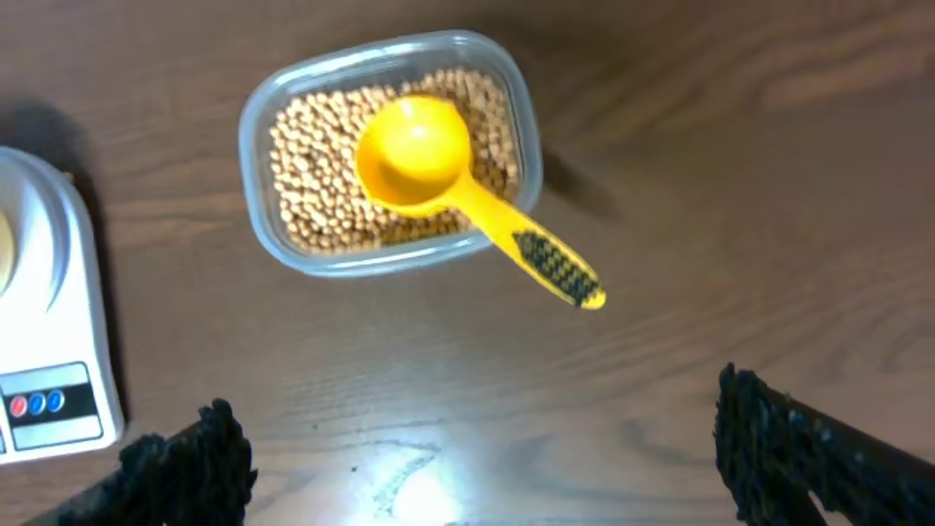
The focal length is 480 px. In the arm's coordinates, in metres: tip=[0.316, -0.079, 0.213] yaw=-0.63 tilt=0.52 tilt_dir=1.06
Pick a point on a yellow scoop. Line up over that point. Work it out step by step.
Yellow scoop: at (439, 168)
Spot straight below the gripper: (487, 342)
Gap right in the image ~ -0.025 m
Gap up in the image ~ 0.098 m
Image right, in the arm's axes = (cos(yaw), sin(yaw)) = (cos(-0.63), sin(-0.63)) = (0.808, -0.589)
Image up, in the arm's axes = (-sin(yaw), cos(yaw)) = (0.589, 0.808)
Move = gap right * image right + gap up * image up = -0.025 * (0.808, -0.589) + 0.098 * (0.589, 0.808) = (0.038, 0.094) m
New position = tip + move = (0.316, -0.079) + (0.038, 0.094) = (0.354, 0.015) m
Length of the move = sqrt(0.038**2 + 0.094**2) = 0.101 m
Already lined up (within 0.02 m)? 0.101 >= 0.02, so no
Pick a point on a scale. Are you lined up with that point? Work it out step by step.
Scale: at (44, 351)
Spot straight below the gripper: (487, 342)
Gap right in the image ~ -0.298 m
Gap up in the image ~ -0.008 m
Image right, in the arm's axes = (cos(yaw), sin(yaw)) = (cos(-0.63), sin(-0.63)) = (0.808, -0.589)
Image up, in the arm's axes = (-sin(yaw), cos(yaw)) = (0.589, 0.808)
Move = gap right * image right + gap up * image up = -0.298 * (0.808, -0.589) + (-0.008) * (0.589, 0.808) = (-0.245, 0.169) m
New position = tip + move = (0.316, -0.079) + (-0.245, 0.169) = (0.071, 0.090) m
Length of the move = sqrt((-0.245)**2 + 0.169**2) = 0.298 m
Lined up (within 0.02 m)? 0.298 >= 0.02, so no
